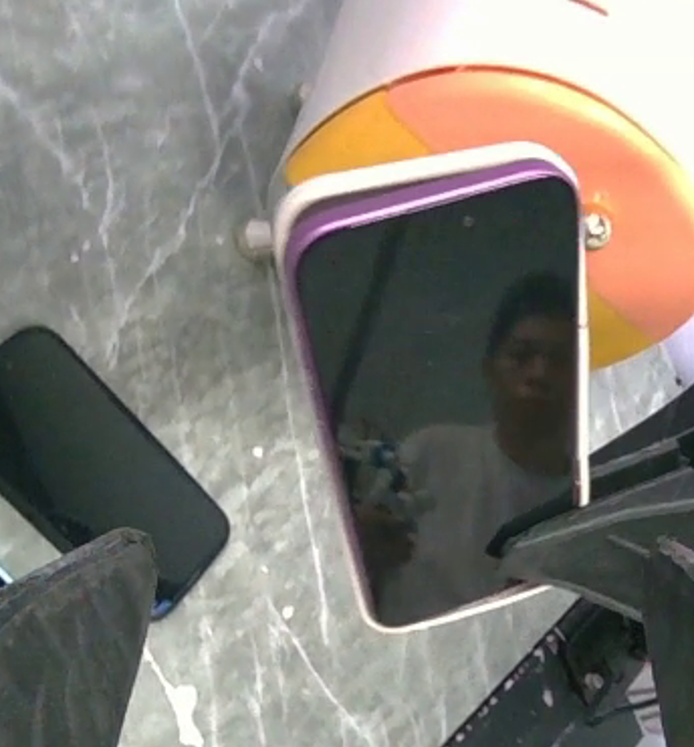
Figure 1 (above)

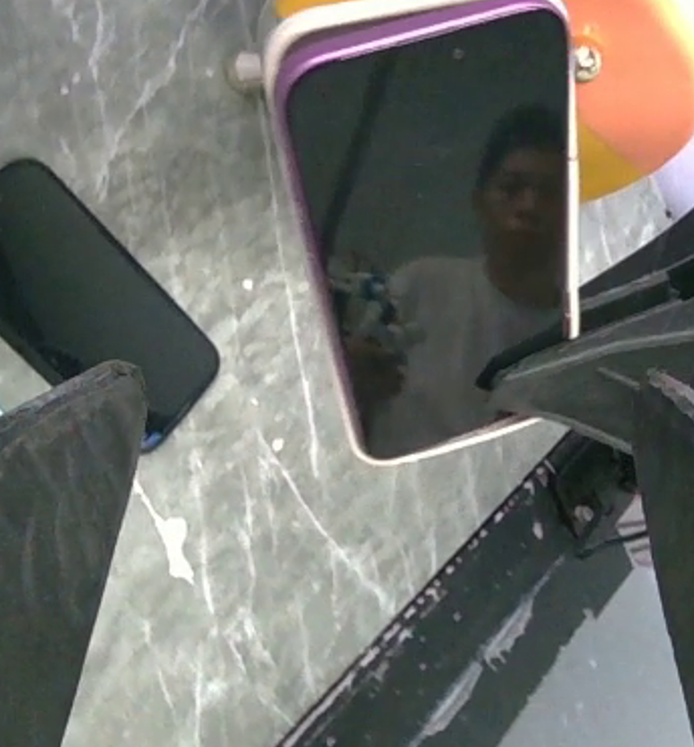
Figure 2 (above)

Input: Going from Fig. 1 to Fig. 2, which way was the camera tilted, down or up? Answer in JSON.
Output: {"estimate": "down"}
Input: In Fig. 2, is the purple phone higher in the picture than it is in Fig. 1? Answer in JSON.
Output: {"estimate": "yes"}
